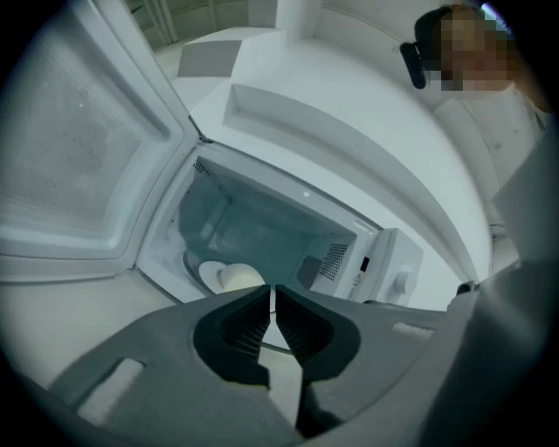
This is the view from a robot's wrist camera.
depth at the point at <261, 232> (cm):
44.2
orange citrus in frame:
No.
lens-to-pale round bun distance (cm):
19.3
